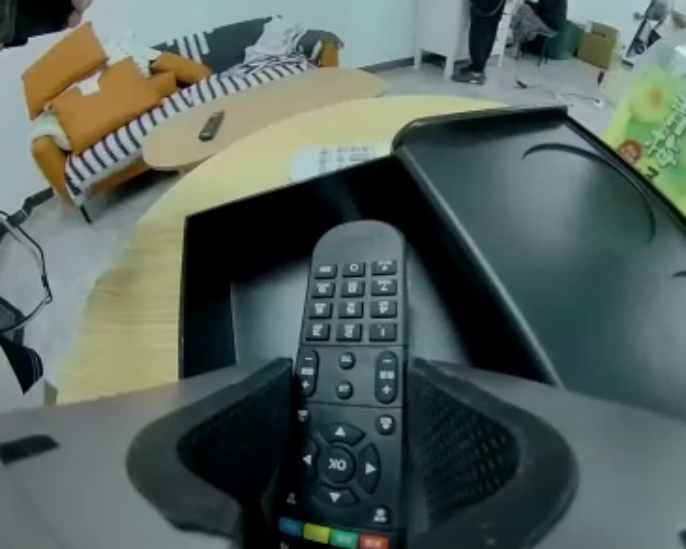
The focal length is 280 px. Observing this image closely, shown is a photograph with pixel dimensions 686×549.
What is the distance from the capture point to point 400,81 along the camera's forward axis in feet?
6.83

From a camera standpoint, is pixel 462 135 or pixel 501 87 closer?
pixel 462 135

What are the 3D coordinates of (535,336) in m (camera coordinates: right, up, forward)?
(0.066, -0.024, 0.088)

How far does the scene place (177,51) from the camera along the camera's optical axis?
1.28 meters

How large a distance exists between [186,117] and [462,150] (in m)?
1.21

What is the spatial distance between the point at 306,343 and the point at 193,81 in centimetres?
191.7

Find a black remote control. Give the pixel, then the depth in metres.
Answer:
(343, 394), 0.101 metres

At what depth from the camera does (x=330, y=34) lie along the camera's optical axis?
1.24 meters

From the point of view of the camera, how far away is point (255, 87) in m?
1.08

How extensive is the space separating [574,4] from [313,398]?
615.3 cm

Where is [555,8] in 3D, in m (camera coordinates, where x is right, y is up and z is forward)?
(2.412, 2.826, 1.816)

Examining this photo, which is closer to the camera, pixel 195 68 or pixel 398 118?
pixel 398 118

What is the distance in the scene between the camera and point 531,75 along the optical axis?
2.18 m

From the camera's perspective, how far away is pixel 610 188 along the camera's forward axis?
0.12 meters

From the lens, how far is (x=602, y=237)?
0.10 m

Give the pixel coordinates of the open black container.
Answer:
(227, 267)

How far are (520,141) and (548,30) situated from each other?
4.00m

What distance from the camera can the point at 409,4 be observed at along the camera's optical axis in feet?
5.86

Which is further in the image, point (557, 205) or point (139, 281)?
point (139, 281)
